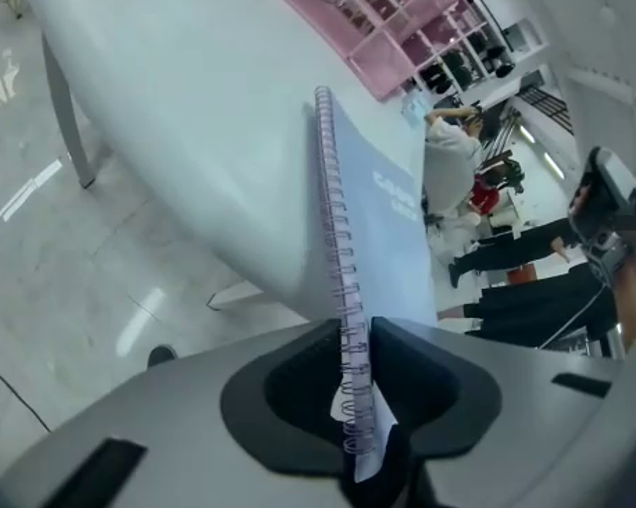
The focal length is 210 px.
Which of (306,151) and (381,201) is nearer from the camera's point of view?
(306,151)

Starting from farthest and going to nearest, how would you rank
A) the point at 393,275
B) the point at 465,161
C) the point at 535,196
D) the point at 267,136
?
the point at 535,196
the point at 465,161
the point at 393,275
the point at 267,136

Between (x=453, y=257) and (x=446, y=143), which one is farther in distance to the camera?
(x=453, y=257)

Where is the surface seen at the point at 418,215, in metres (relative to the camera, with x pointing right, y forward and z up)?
(0.123, 0.233, 0.045)

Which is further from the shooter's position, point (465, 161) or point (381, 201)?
point (465, 161)

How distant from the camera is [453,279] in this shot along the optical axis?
2155 millimetres

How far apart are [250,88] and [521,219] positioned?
20.462 ft

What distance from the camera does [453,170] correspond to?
838 millimetres

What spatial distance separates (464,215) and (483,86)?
2.017 metres

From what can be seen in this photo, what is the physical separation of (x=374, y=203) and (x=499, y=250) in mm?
2488

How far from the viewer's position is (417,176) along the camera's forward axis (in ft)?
0.967

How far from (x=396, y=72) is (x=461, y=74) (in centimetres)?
303.3

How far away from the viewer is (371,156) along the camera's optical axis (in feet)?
0.661

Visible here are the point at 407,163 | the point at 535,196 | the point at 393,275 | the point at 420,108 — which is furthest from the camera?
the point at 535,196

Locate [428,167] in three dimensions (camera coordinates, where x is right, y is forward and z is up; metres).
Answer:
(0.571, 0.927, 0.449)

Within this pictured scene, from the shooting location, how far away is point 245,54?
14.5 cm

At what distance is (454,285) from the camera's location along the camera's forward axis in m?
2.148

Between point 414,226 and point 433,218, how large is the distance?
27.45 inches

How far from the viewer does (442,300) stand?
77.28 inches

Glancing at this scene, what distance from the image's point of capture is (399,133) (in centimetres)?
30.5

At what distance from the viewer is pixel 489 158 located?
169.77 inches

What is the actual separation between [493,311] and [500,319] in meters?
0.096

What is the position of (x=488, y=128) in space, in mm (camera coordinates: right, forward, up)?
(1111, 940, 817)
